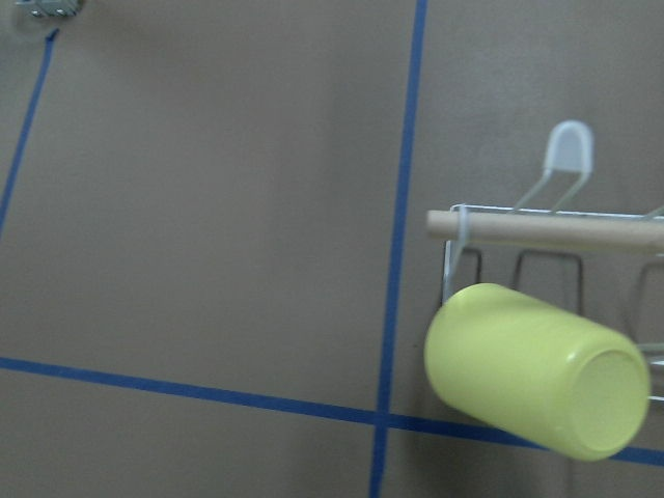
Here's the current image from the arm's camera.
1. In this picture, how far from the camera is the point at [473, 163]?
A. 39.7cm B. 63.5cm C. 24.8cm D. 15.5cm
A.
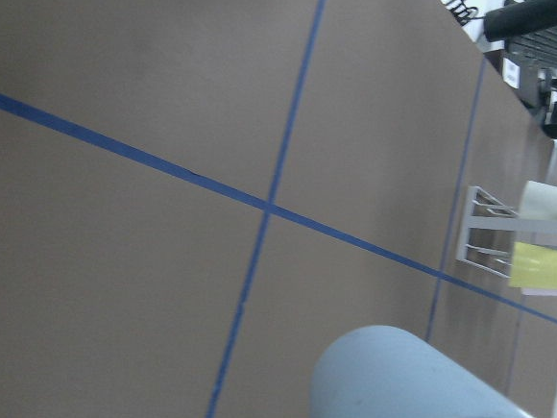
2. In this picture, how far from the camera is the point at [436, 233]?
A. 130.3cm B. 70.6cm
B.
